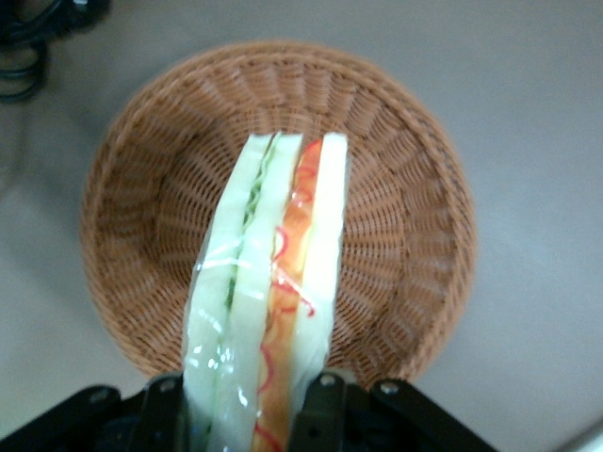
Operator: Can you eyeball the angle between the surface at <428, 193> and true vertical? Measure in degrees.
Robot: 29°
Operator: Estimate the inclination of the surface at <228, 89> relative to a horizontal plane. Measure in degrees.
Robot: 51°
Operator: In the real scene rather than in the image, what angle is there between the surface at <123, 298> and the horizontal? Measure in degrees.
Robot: 56°
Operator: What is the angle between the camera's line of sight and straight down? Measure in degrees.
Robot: 10°
